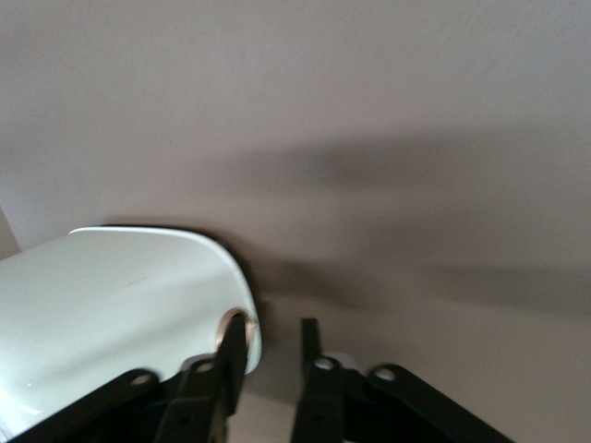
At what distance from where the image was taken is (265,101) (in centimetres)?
22.5

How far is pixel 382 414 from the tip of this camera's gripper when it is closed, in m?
0.067

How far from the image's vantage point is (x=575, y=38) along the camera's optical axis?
153mm

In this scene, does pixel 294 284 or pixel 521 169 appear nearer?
pixel 521 169

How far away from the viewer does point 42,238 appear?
0.396 meters

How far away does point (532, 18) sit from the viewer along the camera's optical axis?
15.7 cm

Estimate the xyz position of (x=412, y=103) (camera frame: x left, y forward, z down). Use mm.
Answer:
(-60, 189, -63)

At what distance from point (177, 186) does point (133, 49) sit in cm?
10.4

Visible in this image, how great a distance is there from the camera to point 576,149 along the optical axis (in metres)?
0.165

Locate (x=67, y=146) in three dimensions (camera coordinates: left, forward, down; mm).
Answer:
(213, 324, -70)

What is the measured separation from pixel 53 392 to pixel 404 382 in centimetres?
15.3

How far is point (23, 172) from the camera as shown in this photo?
1.210 feet

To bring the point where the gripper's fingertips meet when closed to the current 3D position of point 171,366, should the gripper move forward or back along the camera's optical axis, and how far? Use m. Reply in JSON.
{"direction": "forward", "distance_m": 0.045}

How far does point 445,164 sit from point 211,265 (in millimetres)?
166

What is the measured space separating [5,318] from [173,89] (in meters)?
0.173

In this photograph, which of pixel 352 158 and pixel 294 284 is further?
pixel 294 284

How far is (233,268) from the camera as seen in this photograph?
26.2 centimetres

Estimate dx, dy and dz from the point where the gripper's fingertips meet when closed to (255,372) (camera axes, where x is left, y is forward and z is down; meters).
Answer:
(0.029, 0.158, 0.079)

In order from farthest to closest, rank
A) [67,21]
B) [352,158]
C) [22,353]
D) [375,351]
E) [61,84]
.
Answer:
[61,84] > [67,21] > [375,351] > [352,158] > [22,353]

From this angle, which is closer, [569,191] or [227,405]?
[227,405]

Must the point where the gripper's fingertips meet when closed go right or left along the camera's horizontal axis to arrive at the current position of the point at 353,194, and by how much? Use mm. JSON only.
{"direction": "right", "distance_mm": 43}

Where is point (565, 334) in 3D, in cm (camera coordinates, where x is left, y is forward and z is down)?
(-14.6, 19.3, 6.1)

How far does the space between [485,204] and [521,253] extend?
0.033 m

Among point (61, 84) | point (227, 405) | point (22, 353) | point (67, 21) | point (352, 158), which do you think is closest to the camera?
point (227, 405)

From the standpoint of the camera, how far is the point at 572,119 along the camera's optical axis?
0.532 feet

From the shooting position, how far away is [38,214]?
0.383 meters

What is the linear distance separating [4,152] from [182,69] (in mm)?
266
